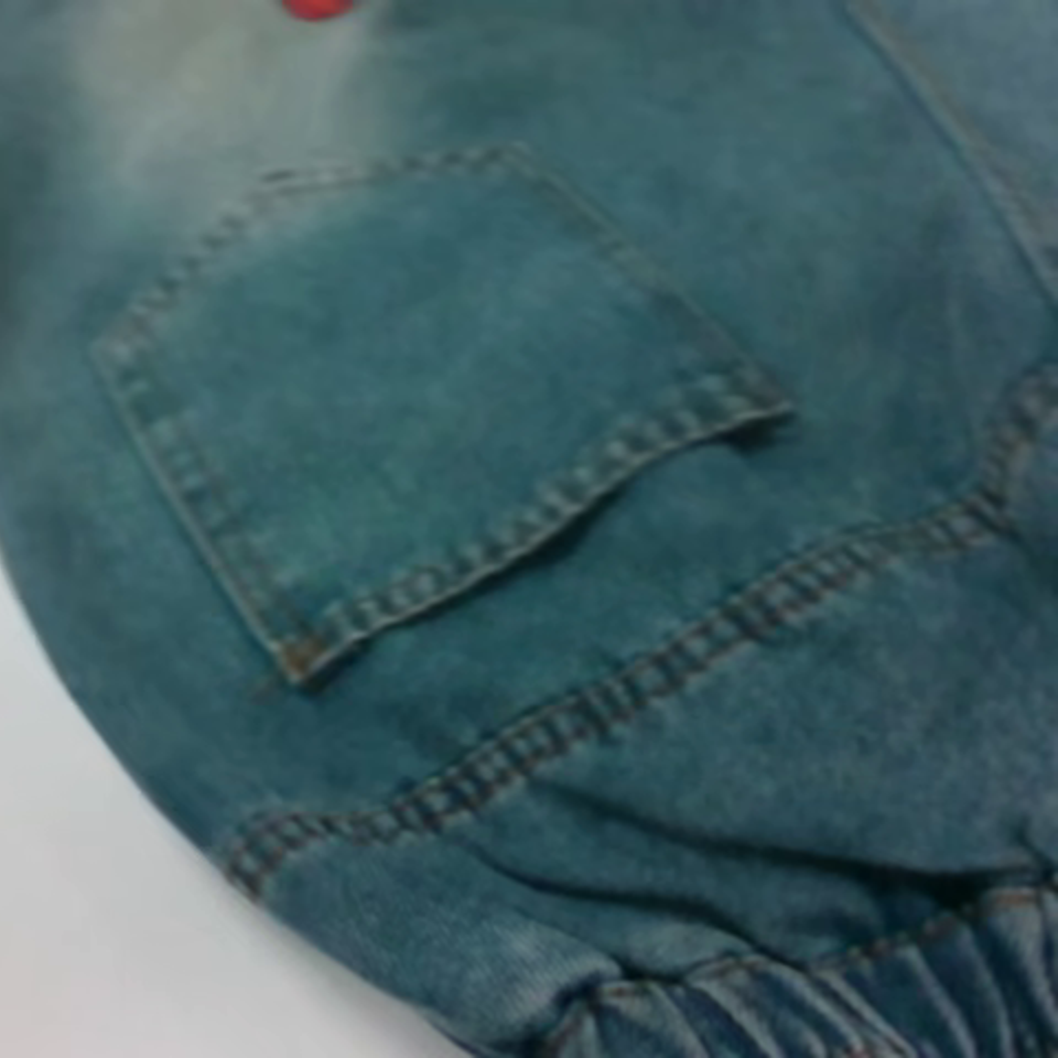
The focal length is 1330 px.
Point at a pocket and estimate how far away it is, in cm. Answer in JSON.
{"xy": [419, 397], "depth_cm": 30.8}
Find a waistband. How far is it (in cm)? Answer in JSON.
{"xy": [838, 1003], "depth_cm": 21.8}
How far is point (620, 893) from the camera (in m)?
0.231
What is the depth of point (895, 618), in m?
0.248
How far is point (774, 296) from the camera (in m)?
0.310
